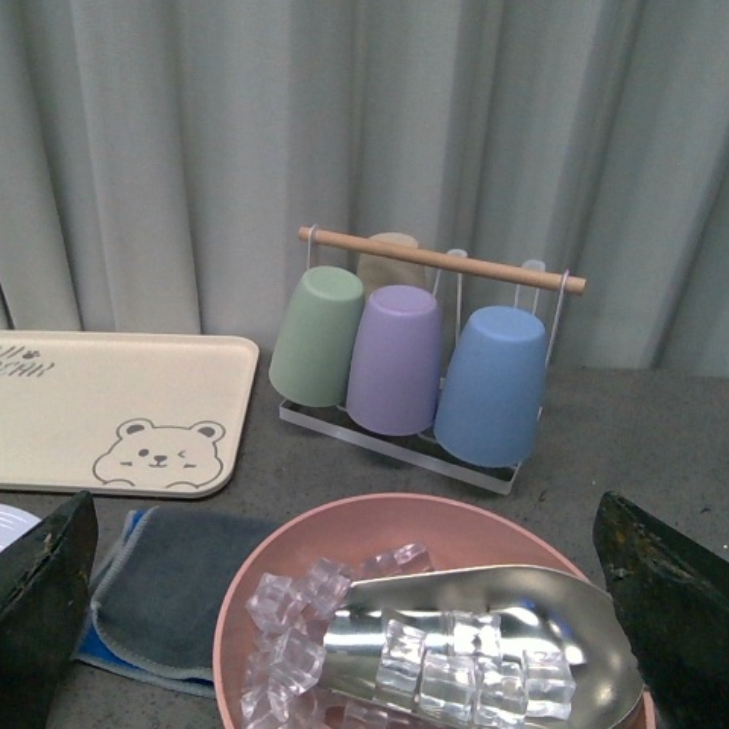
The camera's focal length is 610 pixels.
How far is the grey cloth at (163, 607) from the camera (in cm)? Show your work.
Actual size ≈ 12.8 cm
Edge pixels: (137, 679), (200, 511)
Apparent size = √((200 − 137)² + (679 − 511)²) = 179 px
Distance = focal length × actual size / apparent size = 610 × 12.8 / 179 = 43.6 cm
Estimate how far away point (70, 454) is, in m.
0.56
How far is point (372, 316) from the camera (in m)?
0.47
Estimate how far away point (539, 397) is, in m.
0.45
